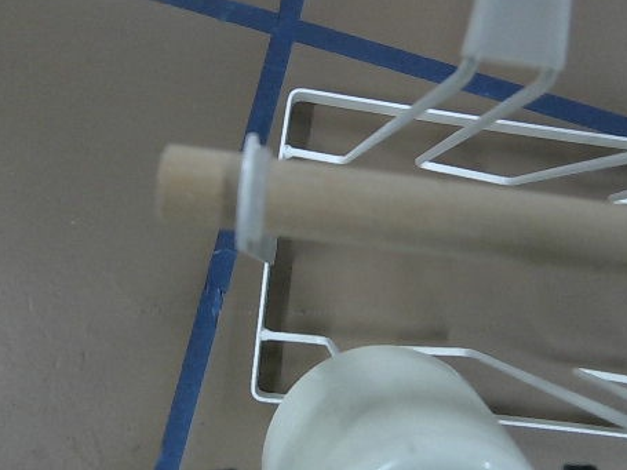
In the real scene, the spot at [325, 302] and the wooden dowel seen at [500, 219] are separated by 17.2 cm, point to point.
The camera's distance to the wooden dowel seen at [500, 219] comes out to 10.6 cm.
Along the camera's viewing axis, the spot at [325, 302] is 27.3 cm out.
Measured from the camera, the spot at [72, 197] is 27.6 cm away.
Straight-line distance, the spot at [201, 288] to the spot at [420, 405]: 15.2 cm.
The camera is separated from the spot at [230, 437] by 27.0 cm.
The depth of the spot at [201, 288] is 27.4 cm.
